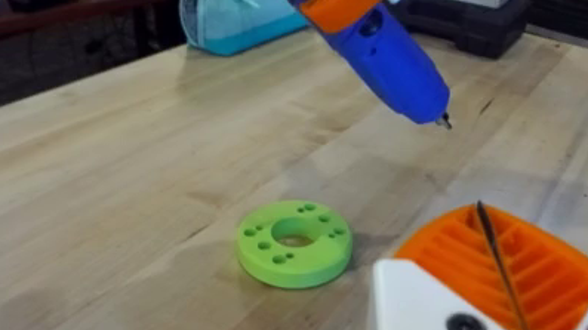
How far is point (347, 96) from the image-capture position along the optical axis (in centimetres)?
67.3

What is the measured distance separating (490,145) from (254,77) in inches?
12.36

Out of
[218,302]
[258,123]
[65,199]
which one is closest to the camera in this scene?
[218,302]

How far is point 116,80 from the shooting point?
27.12 inches

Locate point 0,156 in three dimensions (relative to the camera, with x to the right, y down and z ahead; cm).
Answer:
(-27.4, -0.7, 53.8)

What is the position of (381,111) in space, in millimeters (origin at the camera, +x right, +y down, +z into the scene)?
(105, -64, 643)

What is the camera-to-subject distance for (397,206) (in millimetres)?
481

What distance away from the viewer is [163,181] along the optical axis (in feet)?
1.67

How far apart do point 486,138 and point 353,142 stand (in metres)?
0.15

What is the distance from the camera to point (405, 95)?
0.35m

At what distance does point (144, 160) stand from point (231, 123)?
0.11 m

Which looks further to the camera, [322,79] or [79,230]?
[322,79]

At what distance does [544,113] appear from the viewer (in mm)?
654

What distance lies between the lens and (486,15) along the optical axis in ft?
2.67

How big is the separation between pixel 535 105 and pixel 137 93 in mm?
492

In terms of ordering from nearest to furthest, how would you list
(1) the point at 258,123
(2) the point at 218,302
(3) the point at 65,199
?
(2) the point at 218,302 → (3) the point at 65,199 → (1) the point at 258,123

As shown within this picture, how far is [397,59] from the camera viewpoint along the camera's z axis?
33.9 cm

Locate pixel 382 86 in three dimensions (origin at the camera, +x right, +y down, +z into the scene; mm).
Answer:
(59, -51, 352)

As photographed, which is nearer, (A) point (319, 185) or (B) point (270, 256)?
(B) point (270, 256)

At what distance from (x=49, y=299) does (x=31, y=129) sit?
25.5 cm

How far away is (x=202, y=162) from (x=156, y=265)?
14.8 cm

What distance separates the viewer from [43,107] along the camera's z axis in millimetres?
622

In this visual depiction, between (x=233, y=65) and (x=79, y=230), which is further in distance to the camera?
(x=233, y=65)
